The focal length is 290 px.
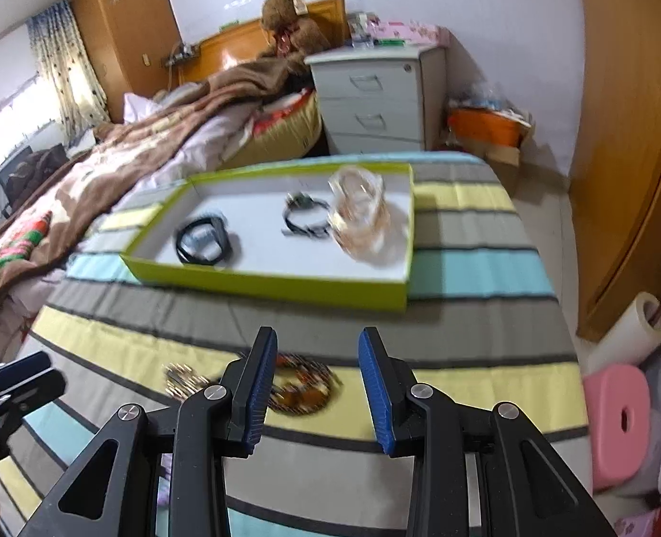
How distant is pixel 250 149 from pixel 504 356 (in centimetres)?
87.5

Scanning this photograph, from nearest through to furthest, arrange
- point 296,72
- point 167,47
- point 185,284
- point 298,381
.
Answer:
point 298,381, point 185,284, point 296,72, point 167,47

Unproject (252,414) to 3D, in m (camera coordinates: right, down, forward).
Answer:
(-0.021, 0.041, 0.072)

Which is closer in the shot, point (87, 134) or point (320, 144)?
point (320, 144)

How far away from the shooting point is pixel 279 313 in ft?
0.702

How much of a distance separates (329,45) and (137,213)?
1.101m

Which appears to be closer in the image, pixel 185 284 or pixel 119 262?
pixel 185 284

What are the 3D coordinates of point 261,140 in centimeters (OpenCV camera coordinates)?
(-21.6, -41.0, 85.9)

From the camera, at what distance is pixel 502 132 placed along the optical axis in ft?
2.872

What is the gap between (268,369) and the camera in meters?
0.096

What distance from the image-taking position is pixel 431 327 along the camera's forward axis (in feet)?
0.606

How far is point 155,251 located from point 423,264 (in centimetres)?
28.0

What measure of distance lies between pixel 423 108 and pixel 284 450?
955mm

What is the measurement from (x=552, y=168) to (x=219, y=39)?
199.8cm

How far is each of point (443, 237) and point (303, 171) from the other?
0.162 meters

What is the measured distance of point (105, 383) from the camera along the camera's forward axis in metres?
0.184

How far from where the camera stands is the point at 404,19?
35.80 inches

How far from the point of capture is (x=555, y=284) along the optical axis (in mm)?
723

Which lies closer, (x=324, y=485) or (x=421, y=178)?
(x=324, y=485)

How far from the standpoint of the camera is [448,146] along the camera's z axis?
939mm

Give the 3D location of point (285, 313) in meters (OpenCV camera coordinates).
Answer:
(-0.033, 0.033, 0.213)

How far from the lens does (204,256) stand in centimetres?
27.1

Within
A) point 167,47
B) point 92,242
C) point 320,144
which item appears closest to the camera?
point 92,242
